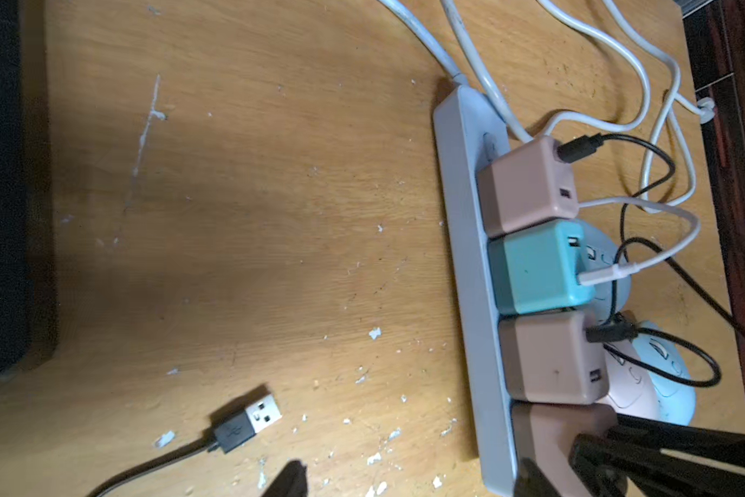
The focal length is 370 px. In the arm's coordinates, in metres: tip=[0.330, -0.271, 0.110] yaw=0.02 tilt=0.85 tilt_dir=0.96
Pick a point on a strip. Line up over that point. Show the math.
Strip: at (467, 278)
Going straight down, the gripper lands at: (289, 416)
Gap right in the image ~ 0.093 m
Gap up in the image ~ 0.066 m
Image right, in the arm's axes = (cos(yaw), sin(yaw)) = (cos(0.02), sin(0.02)) = (1.000, 0.020)
Image up, in the arm's axes = (-sin(yaw), cos(yaw)) = (-0.020, 1.000)
Move = gap right * image right + gap up * image up = 0.093 * (1.000, 0.020) + 0.066 * (-0.020, 1.000) = (0.092, 0.068) m
New position = tip + move = (0.330, -0.271) + (0.092, 0.068) = (0.422, -0.203) m
Length of the move = sqrt(0.092**2 + 0.068**2) = 0.114 m
Already lined up (within 0.02 m)? 0.114 >= 0.02, so no
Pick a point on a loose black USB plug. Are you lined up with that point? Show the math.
Loose black USB plug: at (246, 422)
Going straight down, the gripper lands at: (289, 416)
Gap right in the image ~ -0.021 m
Gap up in the image ~ 0.000 m
Image right, in the arm's axes = (cos(yaw), sin(yaw)) = (cos(0.02), sin(0.02)) = (1.000, 0.020)
Image up, in the arm's axes = (-sin(yaw), cos(yaw)) = (-0.020, 1.000)
Move = gap right * image right + gap up * image up = -0.021 * (1.000, 0.020) + 0.000 * (-0.020, 1.000) = (-0.021, 0.000) m
New position = tip + move = (0.330, -0.271) + (-0.021, 0.000) = (0.309, -0.271) m
Length of the move = sqrt((-0.021)**2 + 0.000**2) = 0.021 m
Lined up (within 0.02 m)? 0.021 >= 0.02, so no
